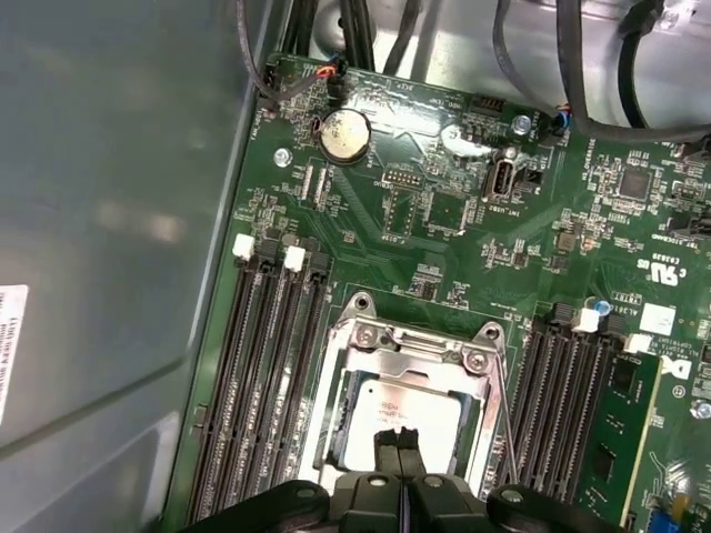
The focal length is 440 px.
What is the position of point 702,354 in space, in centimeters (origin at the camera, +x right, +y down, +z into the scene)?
(14.6, 3.4, 18.2)

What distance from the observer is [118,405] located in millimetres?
133

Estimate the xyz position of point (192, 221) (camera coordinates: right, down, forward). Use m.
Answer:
(-0.058, -0.019, 0.159)

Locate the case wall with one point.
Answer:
[4,333]

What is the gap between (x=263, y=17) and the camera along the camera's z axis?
17.6 cm

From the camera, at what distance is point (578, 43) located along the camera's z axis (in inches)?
5.17

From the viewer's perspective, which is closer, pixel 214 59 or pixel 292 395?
pixel 214 59

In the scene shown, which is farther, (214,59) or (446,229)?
(446,229)

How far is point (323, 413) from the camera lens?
18.5cm

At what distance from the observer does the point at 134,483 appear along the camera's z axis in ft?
0.551

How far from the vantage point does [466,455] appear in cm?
18.3

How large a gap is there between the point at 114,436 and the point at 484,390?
13.4 cm

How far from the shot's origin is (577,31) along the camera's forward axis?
0.128 meters

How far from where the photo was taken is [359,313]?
18.4 cm

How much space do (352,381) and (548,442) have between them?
0.278 ft

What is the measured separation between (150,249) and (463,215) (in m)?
0.121

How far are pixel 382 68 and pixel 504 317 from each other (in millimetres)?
123

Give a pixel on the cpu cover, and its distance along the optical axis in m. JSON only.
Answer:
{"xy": [407, 347], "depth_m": 0.179}

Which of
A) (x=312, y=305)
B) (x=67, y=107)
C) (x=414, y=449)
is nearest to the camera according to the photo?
(x=67, y=107)
